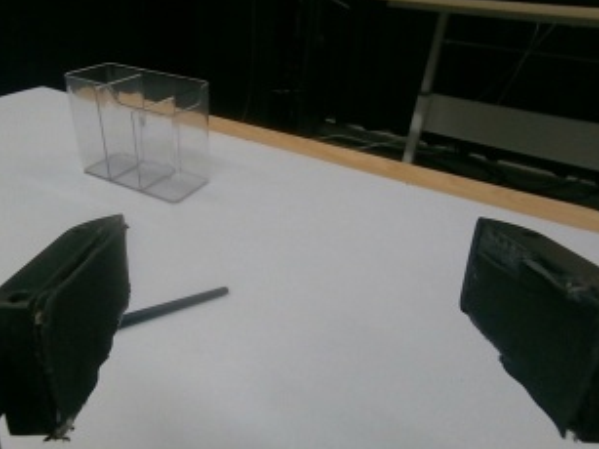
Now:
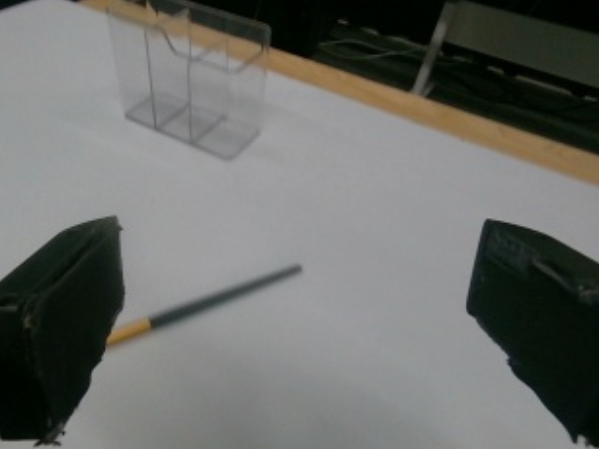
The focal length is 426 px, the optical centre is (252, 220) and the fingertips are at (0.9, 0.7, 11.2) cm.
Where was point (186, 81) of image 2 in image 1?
[135, 139]
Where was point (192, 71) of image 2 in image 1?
[141, 130]
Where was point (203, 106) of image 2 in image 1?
[155, 161]
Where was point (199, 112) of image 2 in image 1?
[151, 166]
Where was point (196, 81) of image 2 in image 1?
[146, 139]
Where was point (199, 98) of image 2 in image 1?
[150, 154]
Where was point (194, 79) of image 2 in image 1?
[144, 137]
